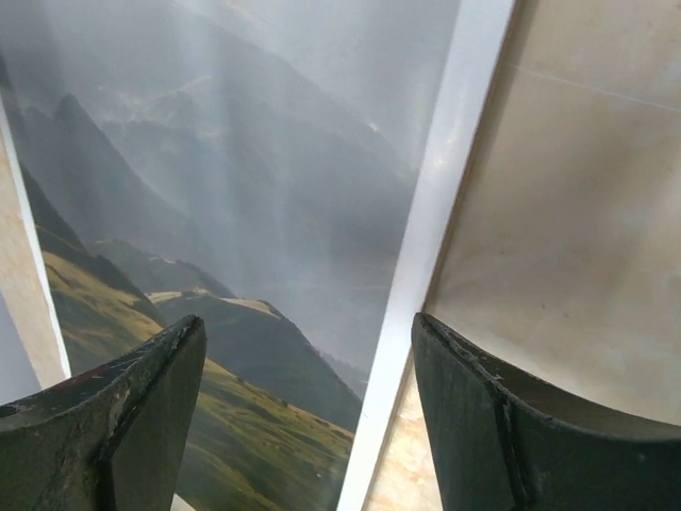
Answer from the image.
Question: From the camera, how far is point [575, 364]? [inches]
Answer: Maybe 5.2 inches.

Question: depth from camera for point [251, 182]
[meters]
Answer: Estimated at 0.177 meters.

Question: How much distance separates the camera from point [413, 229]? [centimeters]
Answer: 14.4 centimeters, roughly.

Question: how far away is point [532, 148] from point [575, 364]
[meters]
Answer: That's roughly 0.062 meters.

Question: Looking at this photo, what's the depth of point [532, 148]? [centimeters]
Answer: Estimated at 11.6 centimeters.

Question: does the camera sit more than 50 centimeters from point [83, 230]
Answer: No

